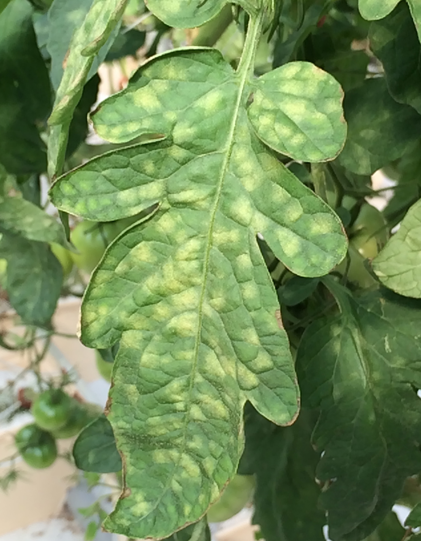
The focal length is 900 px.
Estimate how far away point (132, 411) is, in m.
0.287
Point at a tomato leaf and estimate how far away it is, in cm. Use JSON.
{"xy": [195, 277], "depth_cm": 28.1}
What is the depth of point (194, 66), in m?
0.278
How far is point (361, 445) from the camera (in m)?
0.342
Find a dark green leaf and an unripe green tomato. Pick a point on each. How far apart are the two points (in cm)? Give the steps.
Dark green leaf: pixel (97, 448), depth ≈ 40.2 cm
Unripe green tomato: pixel (91, 243), depth ≈ 42.5 cm
Difference in the image plane ≈ 9.3 cm
Depth difference = 42.5 − 40.2 = 2.3 cm
Straight-line distance = √(difference in the image plane² + depth difference²) = √(9.3² + 2.3²) = 9.6 cm
